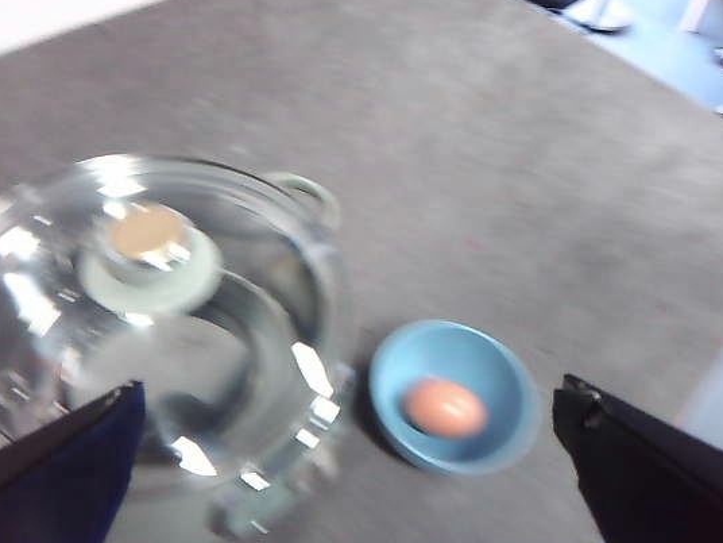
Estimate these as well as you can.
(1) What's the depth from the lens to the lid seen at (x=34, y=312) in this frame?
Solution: Approx. 36.2 cm.
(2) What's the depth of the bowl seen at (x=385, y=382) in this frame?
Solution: Approx. 47.8 cm.
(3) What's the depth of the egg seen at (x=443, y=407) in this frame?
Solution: Approx. 47.6 cm.
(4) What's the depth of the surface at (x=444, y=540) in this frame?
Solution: Approx. 44.6 cm.
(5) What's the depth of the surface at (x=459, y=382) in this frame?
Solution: Approx. 50.7 cm.
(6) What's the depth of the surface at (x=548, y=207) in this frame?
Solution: Approx. 67.9 cm.
